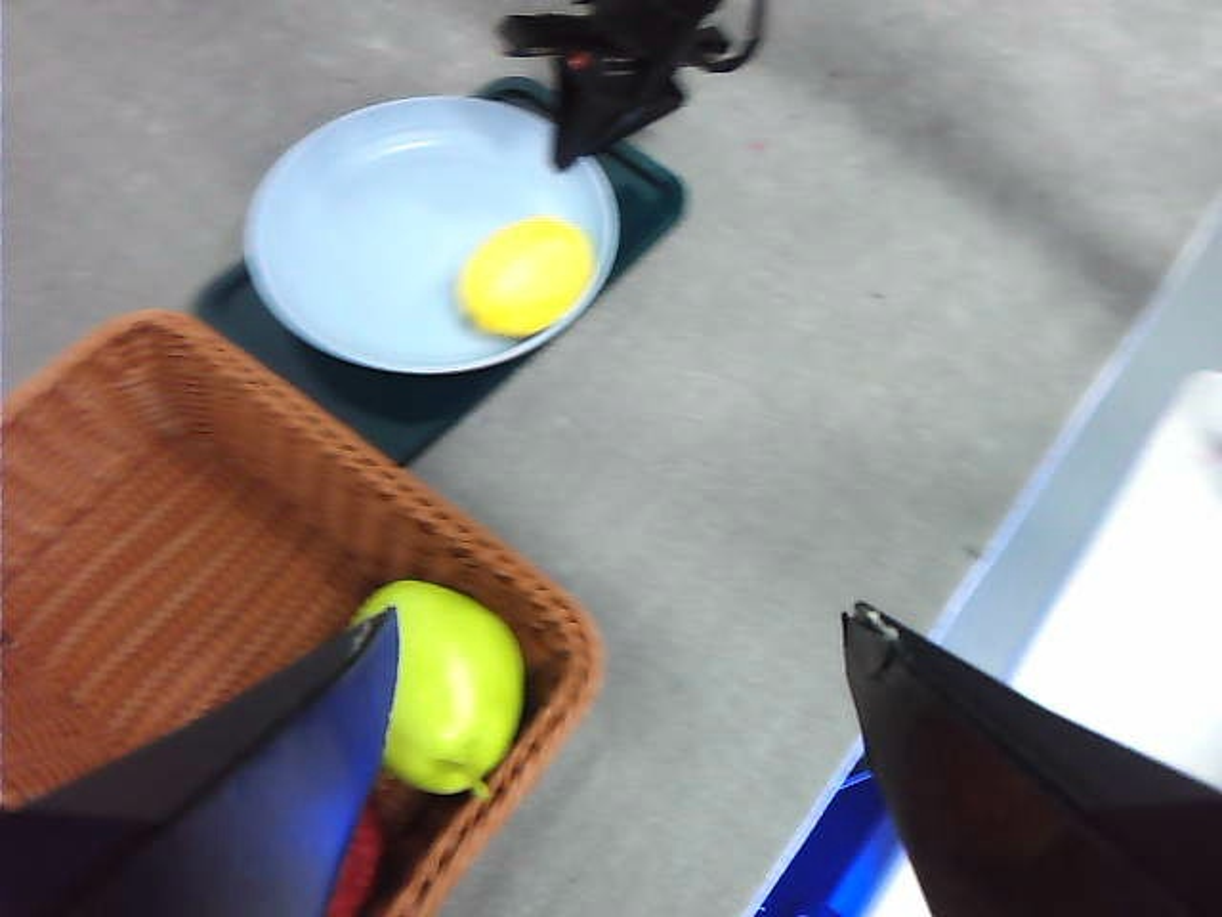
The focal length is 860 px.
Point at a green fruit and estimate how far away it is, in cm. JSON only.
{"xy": [455, 684], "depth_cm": 32.4}
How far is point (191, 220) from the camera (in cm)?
52.7
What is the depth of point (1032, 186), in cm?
55.5
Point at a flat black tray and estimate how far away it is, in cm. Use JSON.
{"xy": [640, 191], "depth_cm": 54.3}
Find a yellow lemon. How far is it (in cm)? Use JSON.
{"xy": [526, 277], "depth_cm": 46.5}
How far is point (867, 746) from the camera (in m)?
0.123
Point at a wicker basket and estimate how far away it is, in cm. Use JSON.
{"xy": [155, 497], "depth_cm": 43.6}
